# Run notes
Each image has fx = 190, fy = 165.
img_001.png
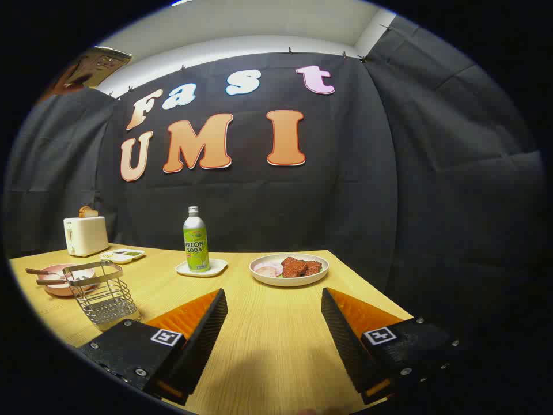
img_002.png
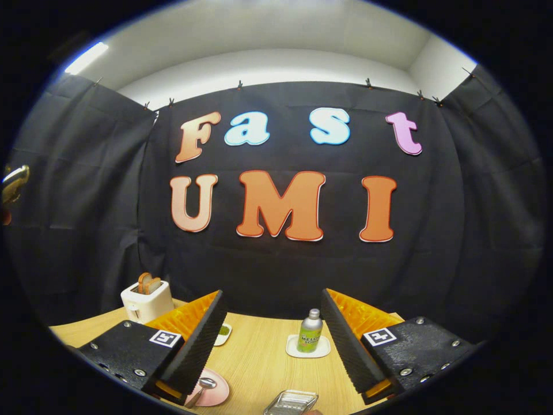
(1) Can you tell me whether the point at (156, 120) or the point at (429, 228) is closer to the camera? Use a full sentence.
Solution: In the comparison between the point at (156, 120) and the point at (429, 228), the closer to the camera is the point at (429, 228).
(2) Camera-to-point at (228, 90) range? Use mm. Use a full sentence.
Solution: Seen from the camera, the point at (228, 90) lies at a depth of 903 millimeters.
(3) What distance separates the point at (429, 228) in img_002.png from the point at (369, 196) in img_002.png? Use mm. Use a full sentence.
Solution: The straight-line distance between the point at (429, 228) in img_002.png and the point at (369, 196) in img_002.png is 352 millimeters.
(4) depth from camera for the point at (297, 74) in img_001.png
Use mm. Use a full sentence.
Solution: Seen from the camera, the point at (297, 74) in img_001.png lies at a depth of 747 millimeters.
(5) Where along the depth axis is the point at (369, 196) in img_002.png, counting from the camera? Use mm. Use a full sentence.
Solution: The point at (369, 196) in img_002.png appears at a camera distance of 698 millimeters.
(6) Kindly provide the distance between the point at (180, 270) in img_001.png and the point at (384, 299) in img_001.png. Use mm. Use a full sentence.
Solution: A string stretched from the point at (180, 270) in img_001.png to the point at (384, 299) in img_001.png would measure 486 millimeters.
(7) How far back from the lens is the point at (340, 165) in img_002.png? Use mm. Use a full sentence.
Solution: The point at (340, 165) in img_002.png has a depth from the camera of 724 millimeters.
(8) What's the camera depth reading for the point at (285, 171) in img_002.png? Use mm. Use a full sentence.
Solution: Seen from the camera, the point at (285, 171) in img_002.png lies at a depth of 763 millimeters.
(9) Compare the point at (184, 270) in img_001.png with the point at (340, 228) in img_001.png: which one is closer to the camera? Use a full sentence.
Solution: Between the point at (184, 270) in img_001.png and the point at (340, 228) in img_001.png, the lens is nearest to the point at (184, 270) in img_001.png.
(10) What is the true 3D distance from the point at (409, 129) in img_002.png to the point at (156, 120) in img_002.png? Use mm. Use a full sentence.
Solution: As the crow flies, the point at (409, 129) in img_002.png to the point at (156, 120) in img_002.png is 1507 millimeters.
